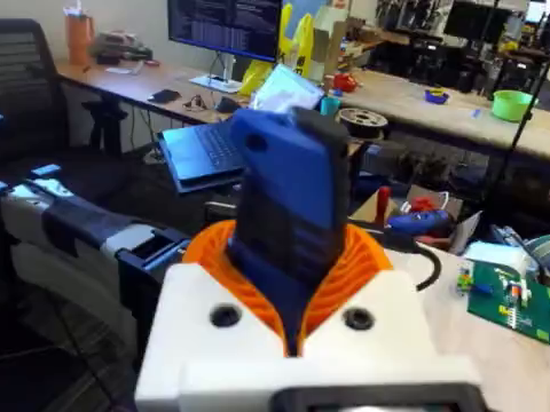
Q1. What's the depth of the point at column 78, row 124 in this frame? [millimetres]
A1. 2243

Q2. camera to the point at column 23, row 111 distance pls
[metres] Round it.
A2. 1.85

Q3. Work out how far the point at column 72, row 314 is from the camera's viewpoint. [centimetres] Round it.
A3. 170

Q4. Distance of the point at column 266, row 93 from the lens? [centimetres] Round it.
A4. 126

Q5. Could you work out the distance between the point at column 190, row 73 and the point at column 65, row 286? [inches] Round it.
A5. 75

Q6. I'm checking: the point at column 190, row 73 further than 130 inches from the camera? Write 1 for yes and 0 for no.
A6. 0

